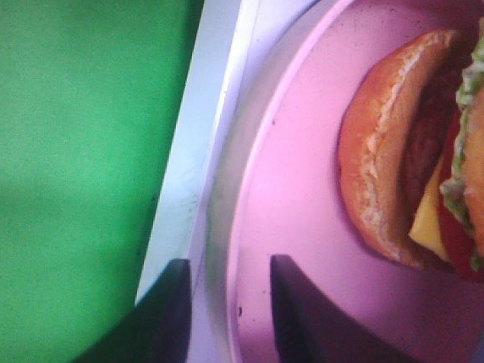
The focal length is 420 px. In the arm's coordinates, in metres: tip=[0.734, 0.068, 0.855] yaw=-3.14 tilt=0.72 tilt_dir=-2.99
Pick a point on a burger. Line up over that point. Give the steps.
Burger: at (417, 146)
Where the gripper would land: (227, 306)
Error right in the image ≈ 0.097 m
Error up in the image ≈ 0.036 m
Image right, in the arm's axes = (cos(yaw), sin(yaw)) = (cos(-3.14), sin(-3.14)) = (-1.000, -0.002)
Image up, in the arm's axes = (-sin(yaw), cos(yaw)) = (0.002, -1.000)
Move = error right · image right + error up · image up = 0.097 · (-1.000, -0.002) + 0.036 · (0.002, -1.000) = (-0.097, -0.036) m
Target = tip + move = (0.734, 0.068) + (-0.097, -0.036) = (0.637, 0.032) m
Distance to move = √((-0.097)² + (-0.036)²) = 0.103 m
Already lined up (within 0.02 m)? 0.103 ≥ 0.02, so no
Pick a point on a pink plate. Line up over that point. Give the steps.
Pink plate: at (276, 204)
Where the gripper would land: (227, 306)
Error right in the image ≈ 0.052 m
Error up in the image ≈ 0.012 m
Image right, in the arm's axes = (cos(yaw), sin(yaw)) = (cos(-3.14), sin(-3.14)) = (-1.000, -0.002)
Image up, in the arm's axes = (-sin(yaw), cos(yaw)) = (0.002, -1.000)
Move = error right · image right + error up · image up = 0.052 · (-1.000, -0.002) + 0.012 · (0.002, -1.000) = (-0.052, -0.012) m
Target = tip + move = (0.734, 0.068) + (-0.052, -0.012) = (0.682, 0.056) m
Distance to move = √((-0.052)² + (-0.012)²) = 0.053 m
Already lined up (within 0.02 m)? 0.053 ≥ 0.02, so no
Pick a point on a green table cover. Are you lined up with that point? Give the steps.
Green table cover: at (71, 74)
Where the gripper would land: (227, 306)
Error right in the image ≈ -0.004 m
Error up in the image ≈ 0.061 m
Image right, in the arm's axes = (cos(yaw), sin(yaw)) = (cos(-3.14), sin(-3.14)) = (-1.000, -0.002)
Image up, in the arm's axes = (-sin(yaw), cos(yaw)) = (0.002, -1.000)
Move = error right · image right + error up · image up = -0.004 · (-1.000, -0.002) + 0.061 · (0.002, -1.000) = (0.004, -0.061) m
Target = tip + move = (0.734, 0.068) + (0.004, -0.061) = (0.738, 0.007) m
Distance to move = √(0.004² + (-0.061)²) = 0.061 m
Lined up (within 0.02 m)? 0.061 ≥ 0.02, so no
